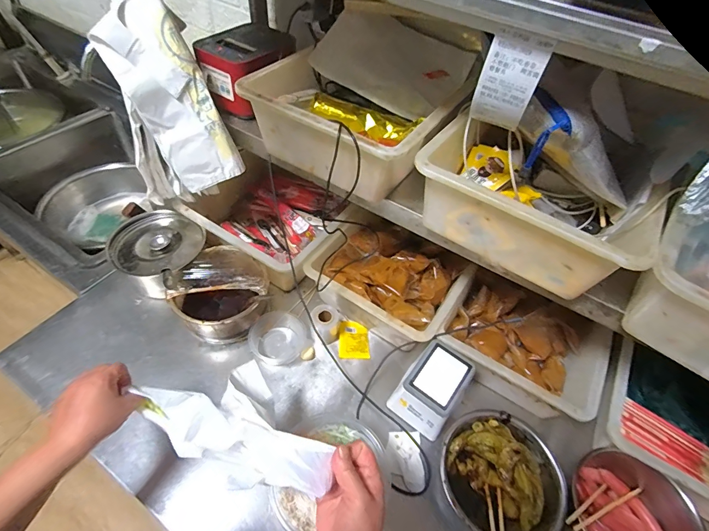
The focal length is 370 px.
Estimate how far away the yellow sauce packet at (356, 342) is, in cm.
73.6
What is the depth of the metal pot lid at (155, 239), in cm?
74.2
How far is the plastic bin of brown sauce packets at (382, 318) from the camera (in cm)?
75.2
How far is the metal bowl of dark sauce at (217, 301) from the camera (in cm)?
71.4
